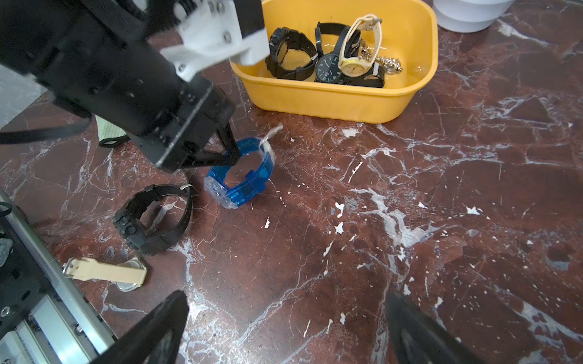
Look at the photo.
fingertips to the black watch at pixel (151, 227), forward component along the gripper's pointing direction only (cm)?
14.8
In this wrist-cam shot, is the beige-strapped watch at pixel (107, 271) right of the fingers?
no
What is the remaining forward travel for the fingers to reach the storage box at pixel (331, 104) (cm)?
20.4
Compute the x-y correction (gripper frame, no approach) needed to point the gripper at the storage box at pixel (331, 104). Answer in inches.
2.2 right, 2.2 up
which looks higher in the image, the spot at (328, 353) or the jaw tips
the jaw tips
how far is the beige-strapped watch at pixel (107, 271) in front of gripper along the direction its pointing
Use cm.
9.3
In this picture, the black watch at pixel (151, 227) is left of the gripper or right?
left
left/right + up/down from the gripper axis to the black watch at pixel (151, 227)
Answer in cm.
17.2 left, 7.6 down
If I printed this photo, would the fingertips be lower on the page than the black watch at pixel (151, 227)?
yes
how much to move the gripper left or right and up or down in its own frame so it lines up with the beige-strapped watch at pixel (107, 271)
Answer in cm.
19.1 left, 8.8 down
